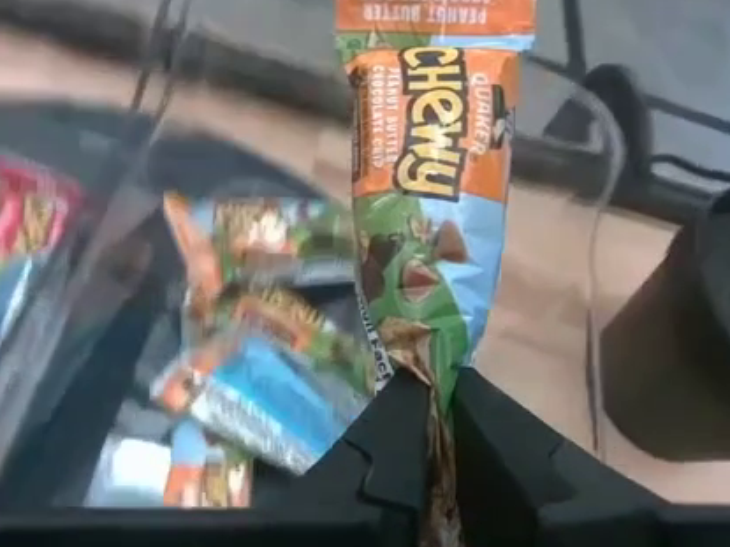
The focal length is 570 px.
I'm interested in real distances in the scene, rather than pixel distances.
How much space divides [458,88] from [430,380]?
0.188 ft

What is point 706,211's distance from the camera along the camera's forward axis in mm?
236

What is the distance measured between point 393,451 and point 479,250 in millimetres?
50

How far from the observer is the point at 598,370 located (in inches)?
11.62

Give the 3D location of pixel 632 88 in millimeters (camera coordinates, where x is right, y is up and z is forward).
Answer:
(165, 114, 350)

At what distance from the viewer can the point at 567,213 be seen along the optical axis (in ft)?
1.138

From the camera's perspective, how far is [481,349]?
28.4cm

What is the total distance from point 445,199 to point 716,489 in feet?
0.854

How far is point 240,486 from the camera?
205 millimetres

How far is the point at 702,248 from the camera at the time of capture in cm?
22.4

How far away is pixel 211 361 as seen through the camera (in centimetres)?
21.0

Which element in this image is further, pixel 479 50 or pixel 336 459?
pixel 479 50

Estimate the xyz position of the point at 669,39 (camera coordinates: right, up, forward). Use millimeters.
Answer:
(1182, 908, 2205)

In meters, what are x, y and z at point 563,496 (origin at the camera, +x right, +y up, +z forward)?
(0.021, -0.024, 0.060)

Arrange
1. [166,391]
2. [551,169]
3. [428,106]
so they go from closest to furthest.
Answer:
[428,106], [166,391], [551,169]

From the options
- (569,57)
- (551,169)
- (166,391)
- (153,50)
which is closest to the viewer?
(166,391)

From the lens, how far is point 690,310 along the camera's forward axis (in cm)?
22.2

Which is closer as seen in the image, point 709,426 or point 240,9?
point 709,426

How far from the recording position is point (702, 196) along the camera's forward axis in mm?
359

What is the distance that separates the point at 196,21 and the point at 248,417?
22.6cm

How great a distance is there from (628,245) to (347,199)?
0.175 m

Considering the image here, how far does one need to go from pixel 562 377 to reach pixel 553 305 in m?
0.041
